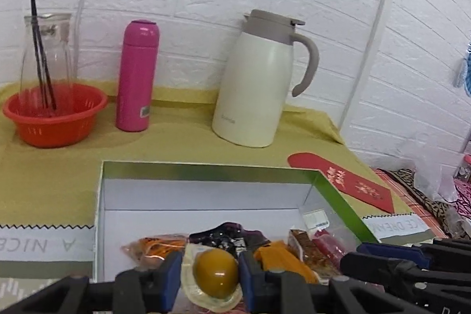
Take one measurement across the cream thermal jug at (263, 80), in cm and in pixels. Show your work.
True size ~ 14.4 cm
Opposite edges: (226, 64), (298, 95)
Size in pixels = sqrt((298 - 226)**2 + (95 - 64)**2) = 78 px
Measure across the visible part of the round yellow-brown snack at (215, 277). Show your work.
True size ~ 2.5 cm
Opposite edges: (215, 248), (215, 297)
Size in pixels = 297 - 248 = 49 px
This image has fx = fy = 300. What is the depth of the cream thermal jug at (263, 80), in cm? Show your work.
Distance = focal length * true size / size in pixels = 300 * 14.4 / 78 = 55.4 cm
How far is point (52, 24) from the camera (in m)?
0.330
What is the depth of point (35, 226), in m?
0.281
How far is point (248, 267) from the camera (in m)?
0.119
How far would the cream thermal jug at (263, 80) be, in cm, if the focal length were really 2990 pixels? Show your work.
Distance = focal length * true size / size in pixels = 2990 * 14.4 / 78 = 552.0 cm
